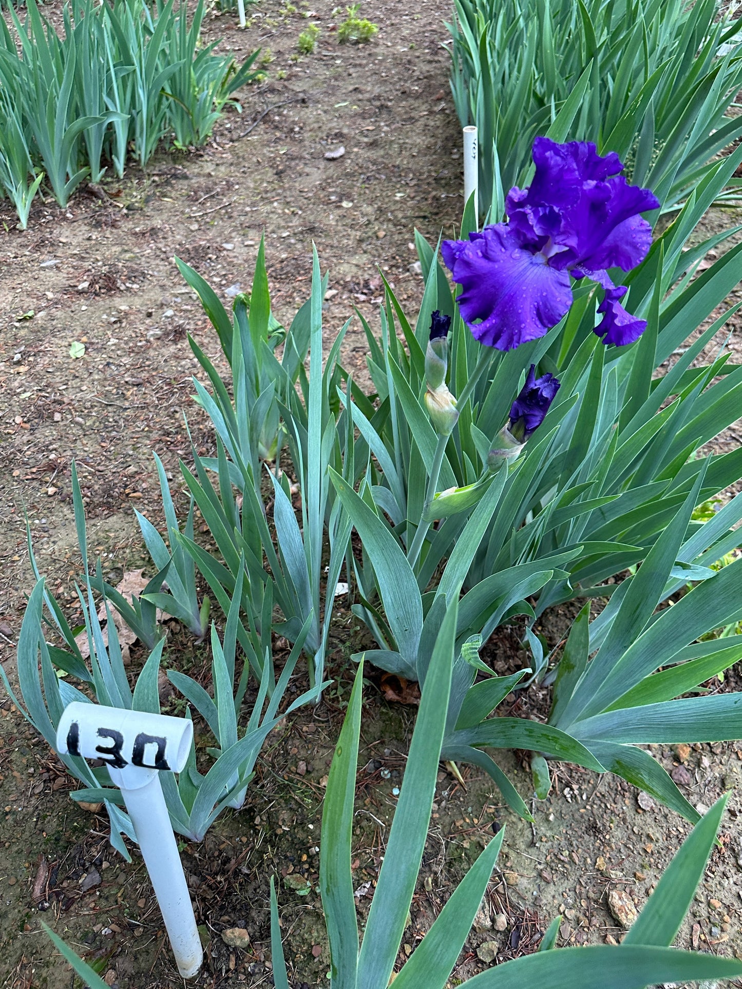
* **less depth (the unopened iris bud seen at (437, 350) vs the fallen dry leaf seen at (121, 628)):** the unopened iris bud
* **est. distance the fallen dry leaf seen at (121, 628) to the unopened iris bud seen at (437, 350):** 0.523 metres
* **farther object (pixel (572, 673) | the ruffled purple petal seen at (506, 288)):** pixel (572, 673)
* **distance camera to pixel (617, 248):** 0.566 metres
* **camera range to pixel (558, 181):** 0.553 metres
* **pixel (44, 454) depth estimate:** 1.173 metres
